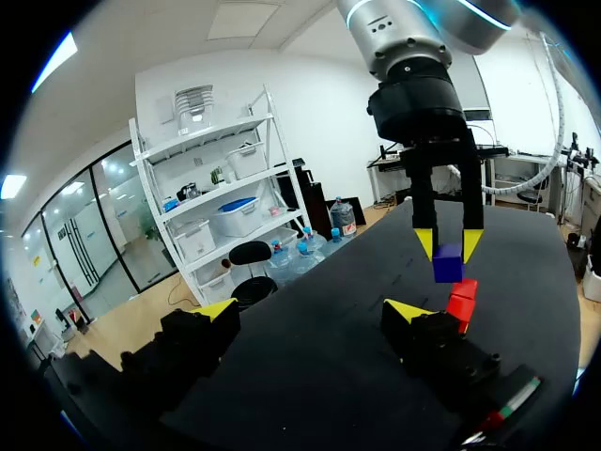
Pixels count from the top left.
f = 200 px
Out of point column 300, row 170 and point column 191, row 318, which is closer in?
point column 191, row 318
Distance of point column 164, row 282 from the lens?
2226 mm
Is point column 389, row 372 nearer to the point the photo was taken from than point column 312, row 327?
yes
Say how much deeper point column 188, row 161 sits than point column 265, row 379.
1176 mm
